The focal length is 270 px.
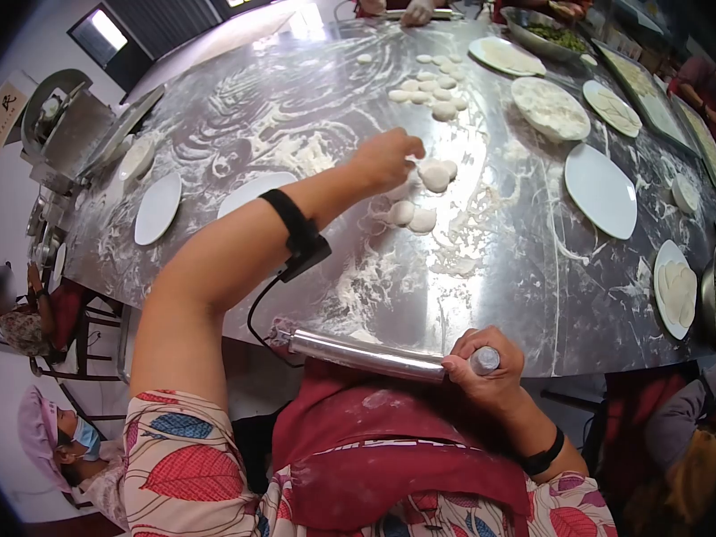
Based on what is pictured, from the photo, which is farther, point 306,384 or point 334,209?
point 306,384

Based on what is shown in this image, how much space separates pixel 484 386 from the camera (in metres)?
0.233

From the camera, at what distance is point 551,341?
0.315m

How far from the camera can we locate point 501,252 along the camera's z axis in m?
0.362

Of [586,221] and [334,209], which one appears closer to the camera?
[334,209]

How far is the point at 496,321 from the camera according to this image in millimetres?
340

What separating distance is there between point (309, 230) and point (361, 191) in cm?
7.3

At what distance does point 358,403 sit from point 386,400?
0.146 ft

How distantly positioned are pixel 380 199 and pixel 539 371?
1.167 ft

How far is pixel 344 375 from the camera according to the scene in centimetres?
40.7

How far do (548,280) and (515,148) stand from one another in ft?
0.803

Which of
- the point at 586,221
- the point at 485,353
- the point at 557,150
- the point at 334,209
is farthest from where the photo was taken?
the point at 557,150

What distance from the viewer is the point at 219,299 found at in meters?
0.198

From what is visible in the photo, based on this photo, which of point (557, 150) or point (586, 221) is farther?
point (557, 150)

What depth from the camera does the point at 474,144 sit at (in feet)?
1.369

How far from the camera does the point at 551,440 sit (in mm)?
226

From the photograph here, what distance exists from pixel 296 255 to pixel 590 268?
44.8 cm

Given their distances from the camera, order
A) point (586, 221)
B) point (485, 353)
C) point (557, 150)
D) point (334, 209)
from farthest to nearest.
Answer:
point (557, 150), point (586, 221), point (334, 209), point (485, 353)

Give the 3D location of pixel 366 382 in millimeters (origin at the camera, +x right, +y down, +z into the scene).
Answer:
(12, 173, 390)

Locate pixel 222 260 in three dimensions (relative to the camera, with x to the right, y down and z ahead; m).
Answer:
(-0.103, -0.007, 0.190)

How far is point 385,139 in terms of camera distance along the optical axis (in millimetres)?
315

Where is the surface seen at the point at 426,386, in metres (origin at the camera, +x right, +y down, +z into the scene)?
(0.108, 0.186, 0.395)

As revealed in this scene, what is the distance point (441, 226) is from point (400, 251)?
7.2 centimetres
